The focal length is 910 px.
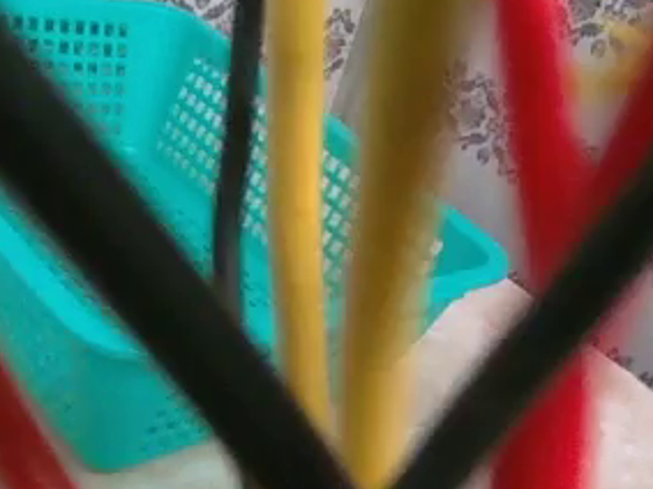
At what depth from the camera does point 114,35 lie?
663 millimetres

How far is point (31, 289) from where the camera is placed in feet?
1.160

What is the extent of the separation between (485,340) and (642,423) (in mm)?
124

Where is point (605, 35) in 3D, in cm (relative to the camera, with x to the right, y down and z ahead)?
(22.5, -16.8, 72.7)

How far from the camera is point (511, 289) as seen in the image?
0.712m

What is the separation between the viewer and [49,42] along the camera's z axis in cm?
63.8

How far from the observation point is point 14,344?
420 millimetres

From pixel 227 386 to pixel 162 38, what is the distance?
658 millimetres

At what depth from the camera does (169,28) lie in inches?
26.70

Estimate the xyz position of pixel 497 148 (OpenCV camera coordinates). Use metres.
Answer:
(0.154, -0.085, 0.815)

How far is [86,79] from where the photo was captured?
2.173 feet

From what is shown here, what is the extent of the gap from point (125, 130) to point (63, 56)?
71 millimetres

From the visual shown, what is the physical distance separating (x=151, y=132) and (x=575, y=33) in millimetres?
347

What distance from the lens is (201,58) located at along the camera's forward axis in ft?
2.191
